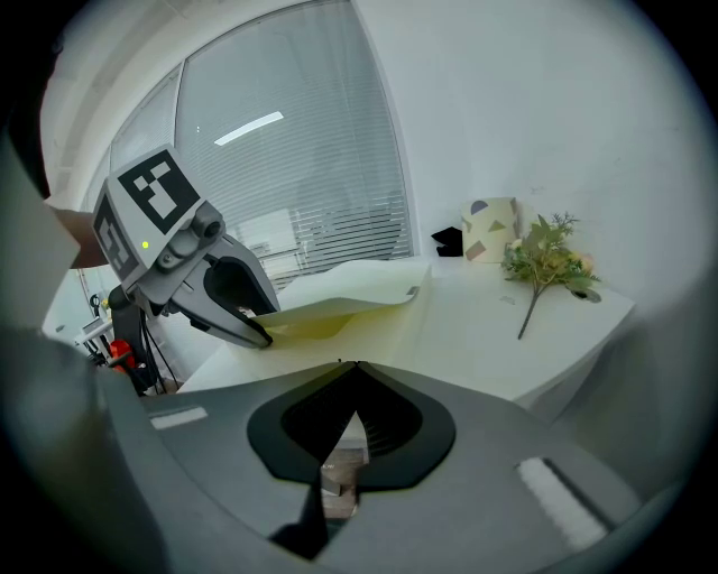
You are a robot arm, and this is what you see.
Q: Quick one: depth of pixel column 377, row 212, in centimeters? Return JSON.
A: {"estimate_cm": 63.4}
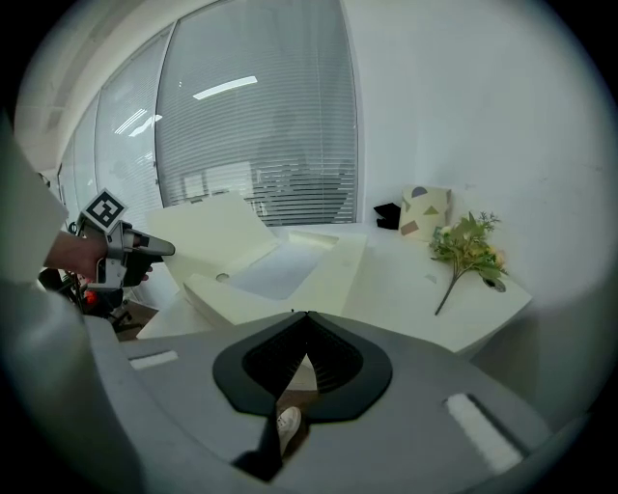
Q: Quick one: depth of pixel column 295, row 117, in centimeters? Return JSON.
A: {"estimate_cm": 51.0}
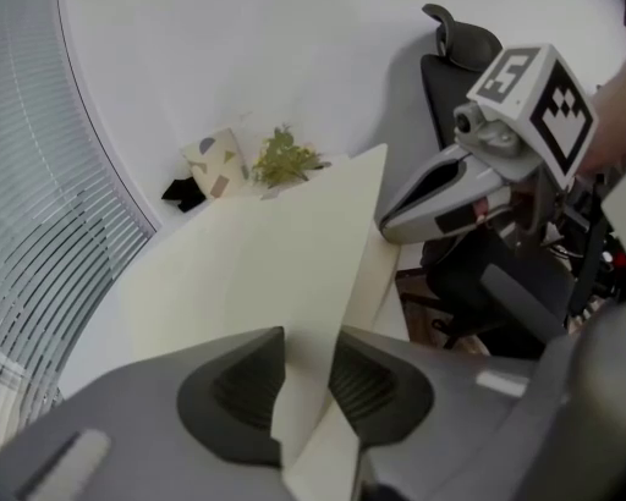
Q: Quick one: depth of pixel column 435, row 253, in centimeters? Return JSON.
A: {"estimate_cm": 48.9}
